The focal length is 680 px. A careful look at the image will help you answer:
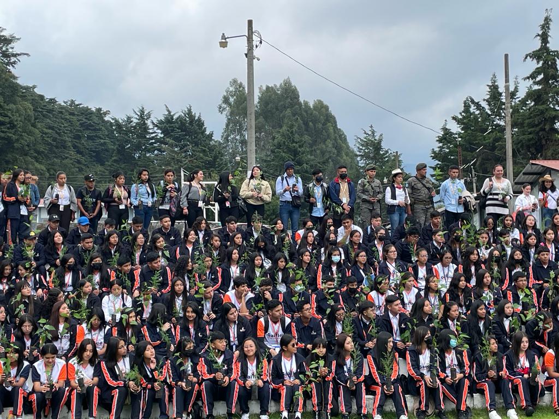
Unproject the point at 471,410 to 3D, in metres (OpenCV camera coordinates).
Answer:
(2.65, 2.78, 9.43)

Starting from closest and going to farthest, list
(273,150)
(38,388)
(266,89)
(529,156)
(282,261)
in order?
(38,388) → (282,261) → (529,156) → (273,150) → (266,89)

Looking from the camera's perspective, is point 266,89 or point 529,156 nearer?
point 529,156

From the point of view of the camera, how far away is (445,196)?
14.4 meters

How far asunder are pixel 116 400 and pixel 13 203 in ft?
20.5

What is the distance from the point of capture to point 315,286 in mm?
11633

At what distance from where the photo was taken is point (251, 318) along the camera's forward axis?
10516mm

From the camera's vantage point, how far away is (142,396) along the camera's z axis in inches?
361

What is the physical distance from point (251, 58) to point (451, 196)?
7.19 meters

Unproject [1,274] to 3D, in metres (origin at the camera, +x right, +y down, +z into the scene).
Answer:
(-4.64, 1.08, 11.38)

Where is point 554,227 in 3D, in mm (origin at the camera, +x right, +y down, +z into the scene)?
(5473, 353, 13555)

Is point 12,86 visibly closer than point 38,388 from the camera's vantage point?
No

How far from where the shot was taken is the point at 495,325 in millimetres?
10289

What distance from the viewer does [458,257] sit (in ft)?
42.8

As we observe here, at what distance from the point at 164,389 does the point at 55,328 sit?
198 centimetres

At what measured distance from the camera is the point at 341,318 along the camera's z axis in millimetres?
10352

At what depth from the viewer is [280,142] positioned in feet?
136

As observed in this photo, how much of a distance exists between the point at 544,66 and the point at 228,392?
3083 cm

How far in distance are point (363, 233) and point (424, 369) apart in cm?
466

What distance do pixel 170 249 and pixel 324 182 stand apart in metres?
4.07

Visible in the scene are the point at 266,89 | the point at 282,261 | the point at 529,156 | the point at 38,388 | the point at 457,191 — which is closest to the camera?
the point at 38,388

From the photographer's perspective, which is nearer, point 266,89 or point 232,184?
point 232,184

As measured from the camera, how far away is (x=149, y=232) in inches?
673
